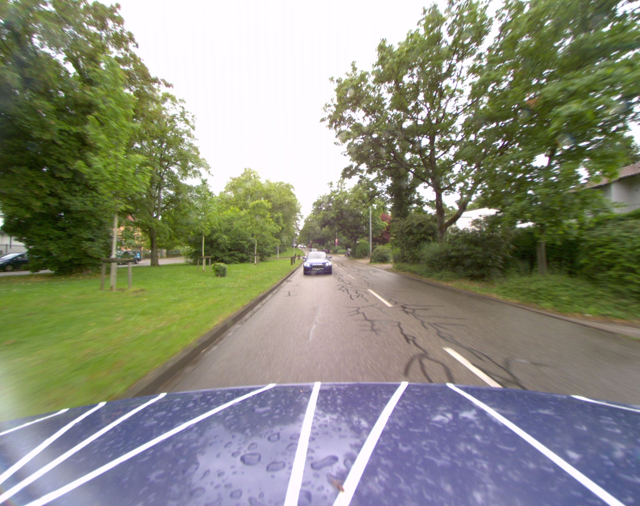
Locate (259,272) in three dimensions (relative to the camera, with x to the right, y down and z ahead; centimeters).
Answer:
(-388, 126, 1662)

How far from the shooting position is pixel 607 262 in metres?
6.21

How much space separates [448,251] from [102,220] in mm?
17776

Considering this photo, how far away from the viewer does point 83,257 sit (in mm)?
13356

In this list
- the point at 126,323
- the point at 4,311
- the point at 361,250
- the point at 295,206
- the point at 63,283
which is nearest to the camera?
the point at 126,323

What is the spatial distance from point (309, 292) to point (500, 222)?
7133 millimetres

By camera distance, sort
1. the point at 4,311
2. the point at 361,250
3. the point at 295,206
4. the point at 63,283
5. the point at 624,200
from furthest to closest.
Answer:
the point at 295,206 → the point at 361,250 → the point at 624,200 → the point at 63,283 → the point at 4,311

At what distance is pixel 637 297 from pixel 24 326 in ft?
42.6

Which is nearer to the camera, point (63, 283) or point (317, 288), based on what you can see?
point (317, 288)

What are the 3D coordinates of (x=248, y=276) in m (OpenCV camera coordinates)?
(-3.94, 1.31, 14.18)

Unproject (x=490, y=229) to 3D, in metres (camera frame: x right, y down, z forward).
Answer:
(6.13, -0.83, 9.26)

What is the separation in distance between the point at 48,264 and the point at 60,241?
121cm

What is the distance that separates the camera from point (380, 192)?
2078 centimetres

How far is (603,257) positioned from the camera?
20.6 feet

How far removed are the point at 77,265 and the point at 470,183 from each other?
60.0 feet

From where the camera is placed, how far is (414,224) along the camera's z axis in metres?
17.2

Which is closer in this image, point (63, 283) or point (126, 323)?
point (126, 323)

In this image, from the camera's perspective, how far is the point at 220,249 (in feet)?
94.1

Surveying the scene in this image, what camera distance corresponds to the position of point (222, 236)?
27287 millimetres

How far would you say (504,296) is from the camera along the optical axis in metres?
8.67

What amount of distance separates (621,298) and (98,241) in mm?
20108

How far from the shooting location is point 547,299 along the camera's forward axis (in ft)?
23.5

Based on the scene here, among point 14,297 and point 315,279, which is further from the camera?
point 315,279
